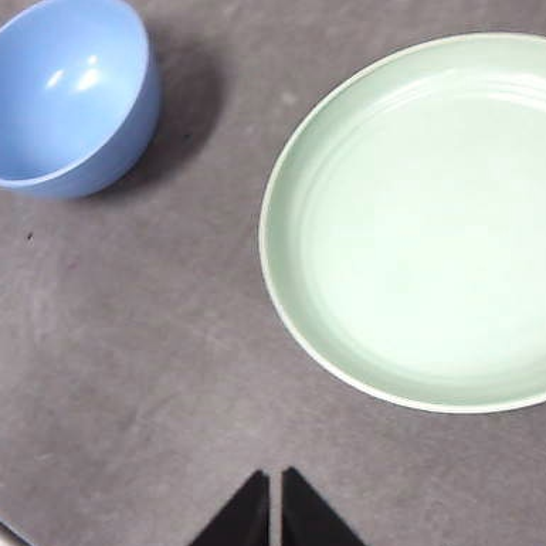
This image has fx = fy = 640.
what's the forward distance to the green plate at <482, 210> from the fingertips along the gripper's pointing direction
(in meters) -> Roughly 0.225 meters.
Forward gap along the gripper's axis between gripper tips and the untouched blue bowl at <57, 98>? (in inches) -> Roughly 14.0 inches.
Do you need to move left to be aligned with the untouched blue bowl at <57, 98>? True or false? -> True.
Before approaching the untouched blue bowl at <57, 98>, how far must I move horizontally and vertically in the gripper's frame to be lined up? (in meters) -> 0.144 meters to the left; 0.065 meters up.
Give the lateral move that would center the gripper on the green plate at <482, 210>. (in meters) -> 0.107 meters to the right.
